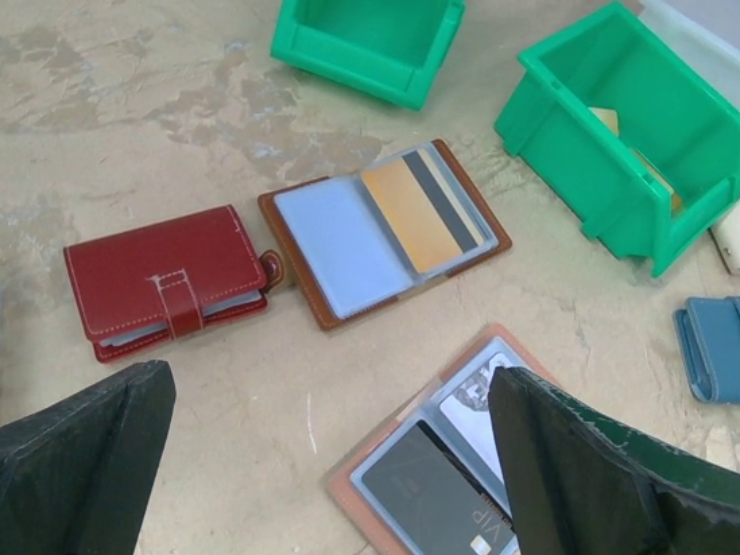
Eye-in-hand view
### If someone blew on the red wallet from the side facing away from the middle of the photo, which way would it drift in the image, left or right?
right

### If a robot sorting these two by position mixed up its rule and ordered them right-to-left instead of left-to-right, which comes first, the black credit card at pixel (417, 480) or the red wallet?
the black credit card

### If you crop this photo from the top edge downward, is the black credit card at pixel (417, 480) the last of the two to be cut away, compared with the red wallet?
yes

### Reading the image from its top edge downward, does the black credit card at pixel (417, 480) come before the red wallet?
no

